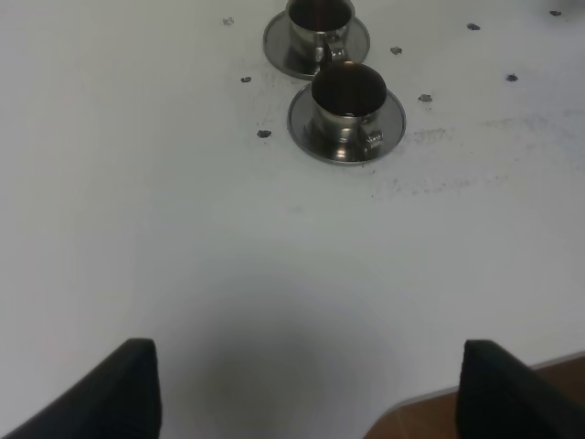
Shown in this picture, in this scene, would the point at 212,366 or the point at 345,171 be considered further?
the point at 345,171

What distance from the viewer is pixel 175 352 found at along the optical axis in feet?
1.117

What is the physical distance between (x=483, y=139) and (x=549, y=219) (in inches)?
3.06

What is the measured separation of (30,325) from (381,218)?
0.239 metres

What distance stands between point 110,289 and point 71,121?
0.151 meters

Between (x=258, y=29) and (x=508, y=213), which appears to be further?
(x=258, y=29)

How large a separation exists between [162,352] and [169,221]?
93 mm

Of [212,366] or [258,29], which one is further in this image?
[258,29]

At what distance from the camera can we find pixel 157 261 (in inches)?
14.64

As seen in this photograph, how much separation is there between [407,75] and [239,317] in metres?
0.246

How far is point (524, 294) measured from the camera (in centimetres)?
36.0

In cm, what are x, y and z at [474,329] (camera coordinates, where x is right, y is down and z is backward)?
(11.4, 7.0, -34.8)

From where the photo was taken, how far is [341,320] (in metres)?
0.351

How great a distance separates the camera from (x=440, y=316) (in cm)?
35.2

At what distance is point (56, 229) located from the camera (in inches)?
15.14

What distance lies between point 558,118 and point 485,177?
8.6 centimetres

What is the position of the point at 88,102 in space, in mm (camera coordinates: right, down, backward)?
(-161, -90, -444)

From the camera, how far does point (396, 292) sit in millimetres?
360

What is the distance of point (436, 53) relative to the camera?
1.550 feet

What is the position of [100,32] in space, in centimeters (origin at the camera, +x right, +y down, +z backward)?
(-16.6, -15.9, -48.5)

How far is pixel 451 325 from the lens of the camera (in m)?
0.349
